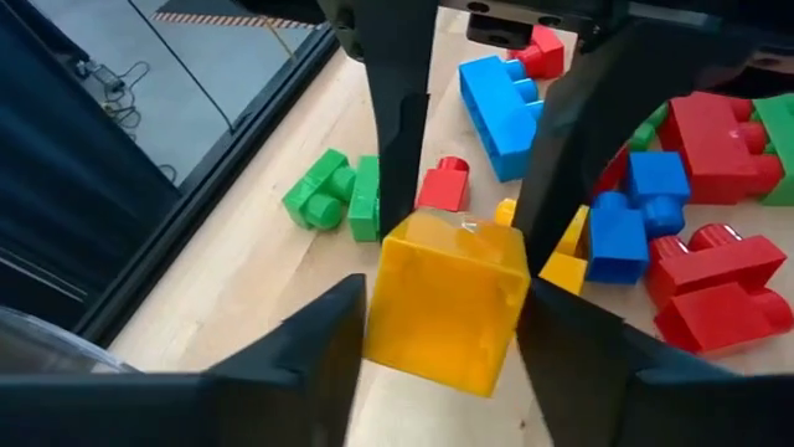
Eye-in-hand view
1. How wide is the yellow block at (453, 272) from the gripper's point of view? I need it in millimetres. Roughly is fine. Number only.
32
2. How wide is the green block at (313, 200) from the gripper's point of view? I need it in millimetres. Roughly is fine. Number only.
42
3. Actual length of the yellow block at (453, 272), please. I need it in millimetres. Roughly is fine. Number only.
46
